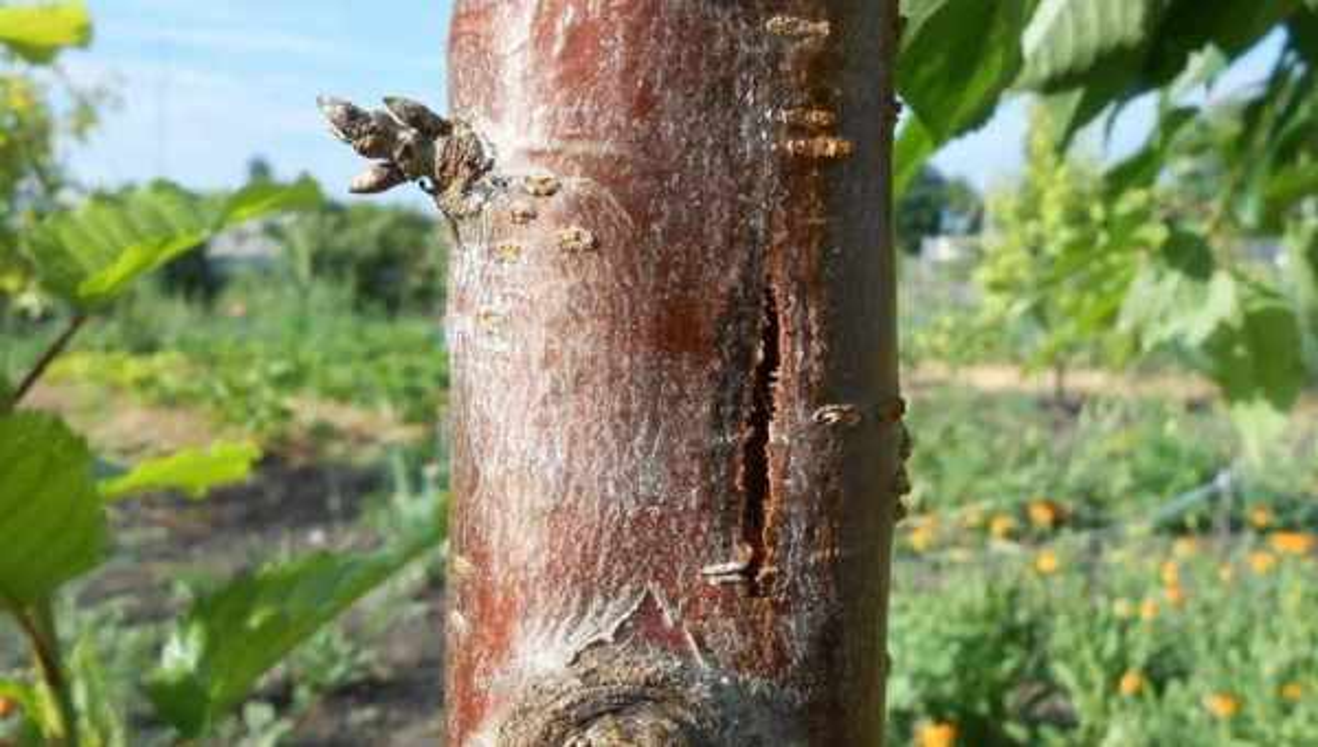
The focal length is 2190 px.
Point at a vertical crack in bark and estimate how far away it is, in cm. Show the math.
Position in the image: (761, 447)
Edge pixels: (752, 594), (769, 282)
Size in the image = √((769 − 752)² + (594 − 282)²) = 312 px
Real size ≈ 4.2 cm
Depth = focal length × real size / size in the image = 2190 × 4.2 / 312 = 29.5 cm
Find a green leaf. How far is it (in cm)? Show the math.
Position in the image: (262, 627)
Edge pixels: (152, 701), (440, 521)
Size in the image = √((440 − 152)² + (701 − 521)²) = 340 px
Real size ≈ 7.0 cm
Depth = focal length × real size / size in the image = 2190 × 7.0 / 340 = 45.1 cm
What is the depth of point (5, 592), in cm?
40.6
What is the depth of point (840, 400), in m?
0.298
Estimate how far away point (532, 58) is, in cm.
29.9
